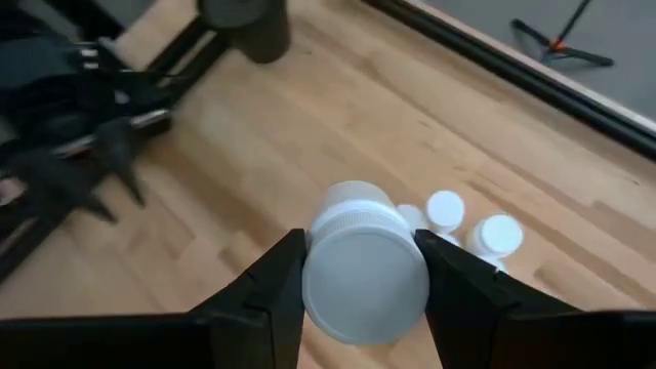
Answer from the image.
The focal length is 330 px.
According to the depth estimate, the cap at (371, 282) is 8.9cm from the camera.
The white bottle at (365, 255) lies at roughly 8.8cm from the camera.
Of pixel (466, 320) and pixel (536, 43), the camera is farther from pixel (536, 43).
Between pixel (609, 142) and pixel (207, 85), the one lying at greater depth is pixel (207, 85).
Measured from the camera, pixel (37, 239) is 48.0cm away.
